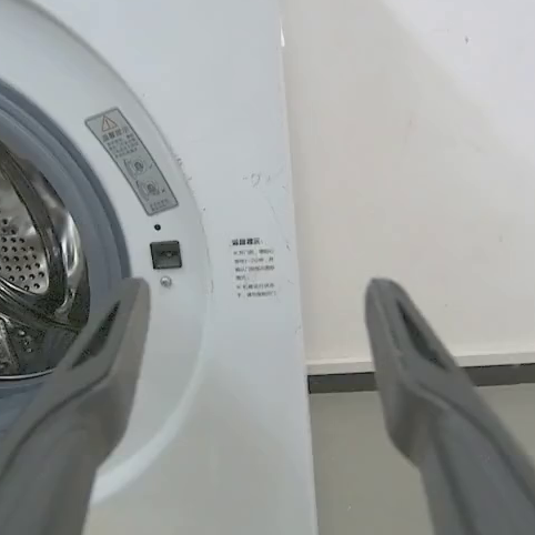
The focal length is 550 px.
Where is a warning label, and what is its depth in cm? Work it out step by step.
Position in the image: (132, 161)
Opposite edges: (101, 113), (167, 210)
Size in the image = √((167 − 101)² + (210 − 113)²) = 117 px
True size ≈ 8.3 cm
Distance = focal length × true size / size in the image = 550 × 8.3 / 117 = 39.0 cm
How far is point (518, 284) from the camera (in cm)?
92.7
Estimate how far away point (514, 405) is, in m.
0.948
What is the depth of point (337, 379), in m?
1.016
